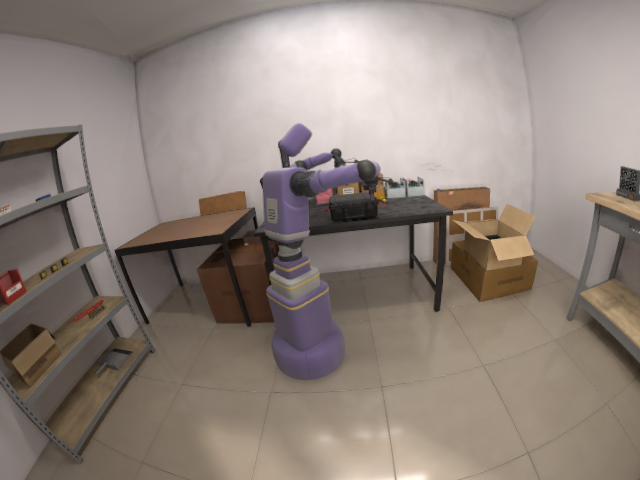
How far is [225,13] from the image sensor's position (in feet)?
5.055

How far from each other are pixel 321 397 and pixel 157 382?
109.0cm

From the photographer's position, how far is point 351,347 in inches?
59.87

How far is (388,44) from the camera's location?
69.18 inches

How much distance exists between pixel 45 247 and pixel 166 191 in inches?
55.55

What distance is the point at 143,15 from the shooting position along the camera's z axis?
1124mm

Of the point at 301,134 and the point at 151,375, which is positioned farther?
the point at 151,375

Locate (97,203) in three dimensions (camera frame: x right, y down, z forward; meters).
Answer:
(-1.832, -0.301, 1.563)

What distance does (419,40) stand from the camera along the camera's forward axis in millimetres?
1715

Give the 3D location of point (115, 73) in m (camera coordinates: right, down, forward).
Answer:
(-1.977, -1.610, 1.570)

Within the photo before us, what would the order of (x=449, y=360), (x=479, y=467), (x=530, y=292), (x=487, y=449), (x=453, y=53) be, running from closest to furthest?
(x=479, y=467)
(x=487, y=449)
(x=449, y=360)
(x=530, y=292)
(x=453, y=53)

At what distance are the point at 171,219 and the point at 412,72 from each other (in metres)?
2.738

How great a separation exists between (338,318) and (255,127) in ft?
5.665

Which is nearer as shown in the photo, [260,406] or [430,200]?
[260,406]

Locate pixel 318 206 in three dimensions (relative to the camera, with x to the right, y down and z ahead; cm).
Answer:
(-1.1, -25.1, 192.8)

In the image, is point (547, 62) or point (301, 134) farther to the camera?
point (547, 62)

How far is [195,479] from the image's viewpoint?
70.9 centimetres

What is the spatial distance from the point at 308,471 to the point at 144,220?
2.512 m

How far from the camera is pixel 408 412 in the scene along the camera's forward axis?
39.51 inches

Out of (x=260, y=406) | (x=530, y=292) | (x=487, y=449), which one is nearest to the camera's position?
(x=487, y=449)

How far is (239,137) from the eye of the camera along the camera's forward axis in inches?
83.06

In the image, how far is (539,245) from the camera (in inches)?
83.13

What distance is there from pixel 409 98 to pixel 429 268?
5.142 feet
